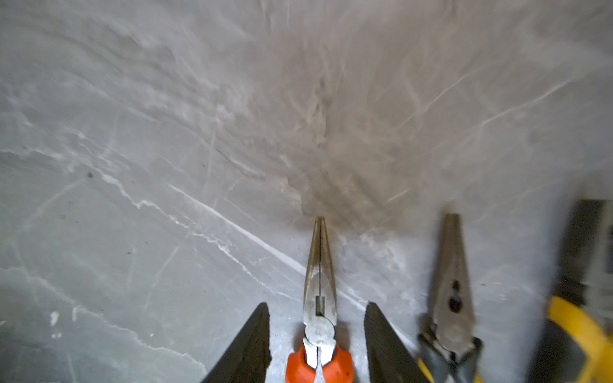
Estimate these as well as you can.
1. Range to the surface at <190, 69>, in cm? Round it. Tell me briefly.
In this image, the depth of the surface at <190, 69> is roughly 14 centimetres.
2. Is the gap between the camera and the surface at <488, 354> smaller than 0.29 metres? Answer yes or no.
yes
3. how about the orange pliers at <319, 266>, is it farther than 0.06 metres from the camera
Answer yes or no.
yes
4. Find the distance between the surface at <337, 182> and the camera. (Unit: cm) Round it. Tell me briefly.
From where the picture was taken, the surface at <337, 182> is about 14 centimetres away.
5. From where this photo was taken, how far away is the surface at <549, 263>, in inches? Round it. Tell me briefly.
The depth of the surface at <549, 263> is 5 inches.
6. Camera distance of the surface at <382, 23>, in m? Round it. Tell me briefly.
The surface at <382, 23> lies at roughly 0.13 metres from the camera.
